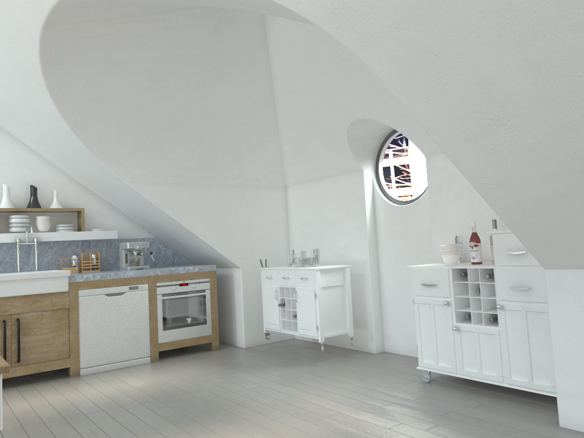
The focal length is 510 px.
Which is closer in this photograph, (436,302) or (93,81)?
(436,302)

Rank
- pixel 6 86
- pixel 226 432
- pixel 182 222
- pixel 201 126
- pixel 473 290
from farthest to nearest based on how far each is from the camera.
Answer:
pixel 182 222, pixel 201 126, pixel 6 86, pixel 473 290, pixel 226 432

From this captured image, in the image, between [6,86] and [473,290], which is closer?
[473,290]

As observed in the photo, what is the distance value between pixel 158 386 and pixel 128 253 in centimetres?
196

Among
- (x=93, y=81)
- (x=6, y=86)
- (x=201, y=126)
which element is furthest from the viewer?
(x=201, y=126)

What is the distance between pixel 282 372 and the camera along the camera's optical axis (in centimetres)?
455

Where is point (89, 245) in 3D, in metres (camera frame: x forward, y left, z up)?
(5.93, 2.37, -0.49)

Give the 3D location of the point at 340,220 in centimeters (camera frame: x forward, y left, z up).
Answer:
(555, -53, -19)

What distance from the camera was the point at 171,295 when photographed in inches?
216

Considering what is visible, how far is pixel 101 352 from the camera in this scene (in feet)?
16.4

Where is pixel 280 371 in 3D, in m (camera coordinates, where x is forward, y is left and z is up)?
(4.60, 0.11, -1.53)

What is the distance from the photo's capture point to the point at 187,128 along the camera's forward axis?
5.06 m

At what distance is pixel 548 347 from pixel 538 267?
0.50 meters

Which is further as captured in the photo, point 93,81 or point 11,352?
point 11,352

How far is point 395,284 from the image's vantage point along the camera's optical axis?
5.07m

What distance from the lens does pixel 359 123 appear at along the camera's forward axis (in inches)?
191

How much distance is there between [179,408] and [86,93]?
105 inches

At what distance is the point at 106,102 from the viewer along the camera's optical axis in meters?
4.46

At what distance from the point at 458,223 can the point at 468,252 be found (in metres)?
0.26

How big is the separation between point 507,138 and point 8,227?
200 inches

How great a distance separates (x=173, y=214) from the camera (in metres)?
5.44

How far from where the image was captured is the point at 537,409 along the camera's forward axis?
127 inches

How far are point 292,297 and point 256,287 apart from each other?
2.86 ft
